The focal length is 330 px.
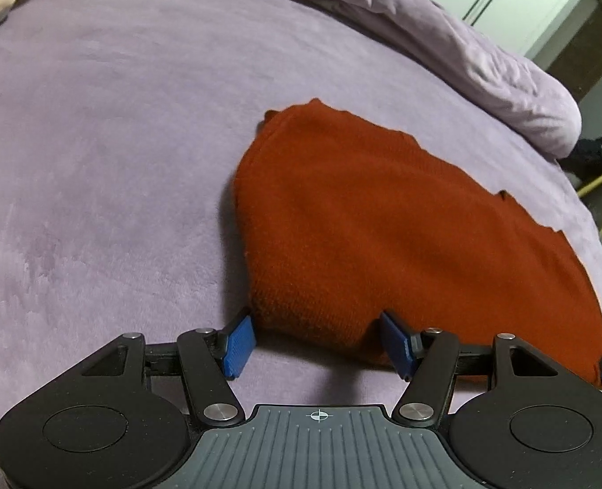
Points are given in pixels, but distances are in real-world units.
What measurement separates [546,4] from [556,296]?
222.1 centimetres

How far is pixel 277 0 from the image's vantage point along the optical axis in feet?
1.848

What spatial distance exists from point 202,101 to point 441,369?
0.262m

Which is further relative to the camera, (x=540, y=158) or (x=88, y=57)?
(x=540, y=158)

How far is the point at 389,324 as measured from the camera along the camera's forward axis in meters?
0.130

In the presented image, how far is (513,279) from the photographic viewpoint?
0.746ft

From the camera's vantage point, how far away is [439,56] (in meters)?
0.647

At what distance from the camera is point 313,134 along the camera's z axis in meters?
0.236

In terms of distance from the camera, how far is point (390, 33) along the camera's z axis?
650mm

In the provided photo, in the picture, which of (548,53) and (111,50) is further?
(548,53)

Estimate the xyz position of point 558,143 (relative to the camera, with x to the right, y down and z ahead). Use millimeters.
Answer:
(742, -289, 717)

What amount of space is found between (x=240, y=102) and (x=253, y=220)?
6.10 inches

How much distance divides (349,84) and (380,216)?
0.885 feet

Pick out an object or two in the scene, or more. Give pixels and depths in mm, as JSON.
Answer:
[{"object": "rumpled purple duvet", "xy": [450, 45], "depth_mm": 611}, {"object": "folded red garment", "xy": [383, 231], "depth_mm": 203}, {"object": "purple bed sheet", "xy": [95, 164], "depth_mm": 176}]

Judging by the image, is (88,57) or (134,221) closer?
(134,221)

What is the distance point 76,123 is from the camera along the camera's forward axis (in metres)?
0.186

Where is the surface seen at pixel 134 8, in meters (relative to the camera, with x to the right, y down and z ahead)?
(-0.231, -0.315, 0.322)

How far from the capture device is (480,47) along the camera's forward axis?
64.8 centimetres
